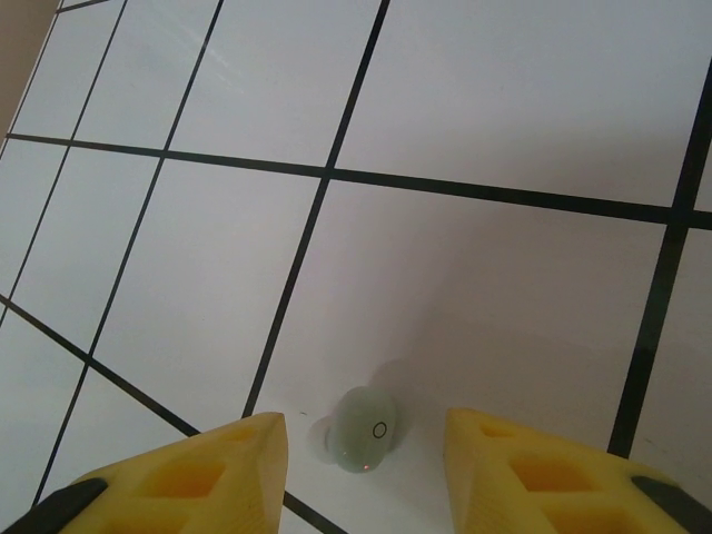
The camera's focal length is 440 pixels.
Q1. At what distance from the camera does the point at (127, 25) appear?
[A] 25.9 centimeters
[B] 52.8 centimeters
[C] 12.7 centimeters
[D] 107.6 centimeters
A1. A

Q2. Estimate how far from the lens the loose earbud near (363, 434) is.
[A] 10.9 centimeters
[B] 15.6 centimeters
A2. A

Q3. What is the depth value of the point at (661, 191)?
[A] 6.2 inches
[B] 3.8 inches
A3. B

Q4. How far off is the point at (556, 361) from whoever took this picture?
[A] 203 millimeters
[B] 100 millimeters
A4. B

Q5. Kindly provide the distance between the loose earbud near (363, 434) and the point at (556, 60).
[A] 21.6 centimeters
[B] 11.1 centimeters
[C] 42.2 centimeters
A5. B

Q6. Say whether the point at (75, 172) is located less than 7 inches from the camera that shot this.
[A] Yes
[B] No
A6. B

